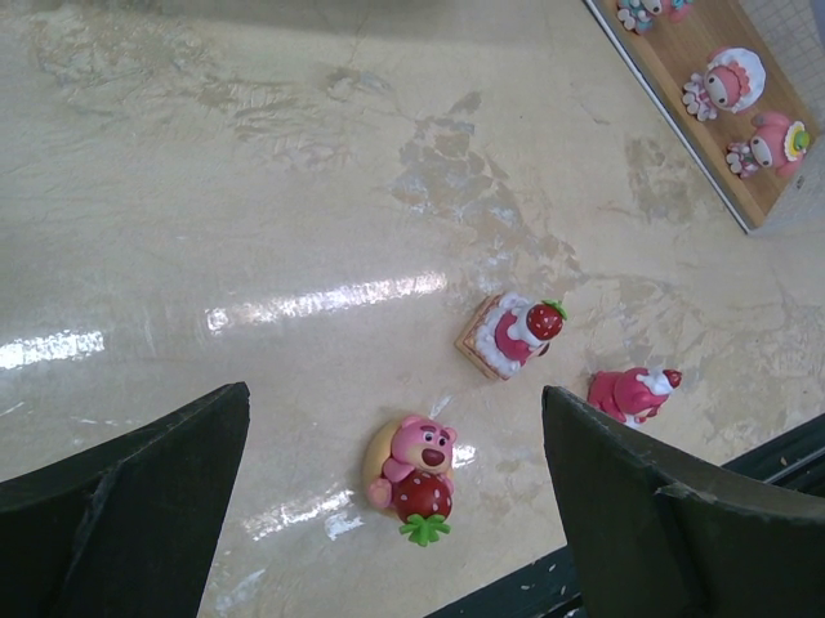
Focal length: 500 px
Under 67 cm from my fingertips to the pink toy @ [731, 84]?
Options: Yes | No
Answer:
Yes
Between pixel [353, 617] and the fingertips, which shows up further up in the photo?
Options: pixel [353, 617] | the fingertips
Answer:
the fingertips
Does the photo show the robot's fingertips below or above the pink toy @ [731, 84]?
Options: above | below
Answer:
below
